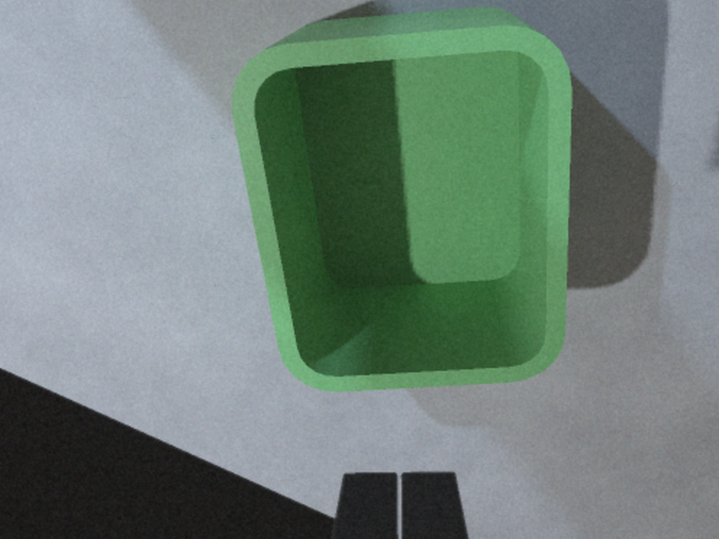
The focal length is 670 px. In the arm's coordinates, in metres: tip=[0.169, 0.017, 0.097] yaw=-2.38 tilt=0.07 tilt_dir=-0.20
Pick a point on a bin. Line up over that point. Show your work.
Bin: pixel (410, 197)
Spot straight below the gripper: (414, 188)
Error right in the image: about -0.001 m
Error up in the image: about -0.004 m
Image right, in the arm's axes = (cos(yaw), sin(yaw)) = (cos(-2.38), sin(-2.38)) = (-0.724, -0.690)
Image up, in the arm's axes = (-sin(yaw), cos(yaw)) = (0.690, -0.724)
Move = error right * image right + error up * image up = -0.001 * (-0.724, -0.690) + (-0.004) * (0.690, -0.724) = (-0.002, 0.004) m
Goal = tip + move = (0.169, 0.017) + (-0.002, 0.004) = (0.167, 0.021) m
Length of the move = sqrt((-0.002)^2 + 0.004^2) = 0.004 m
Already lined up (within 0.02 m)? 0.004 < 0.02, so yes
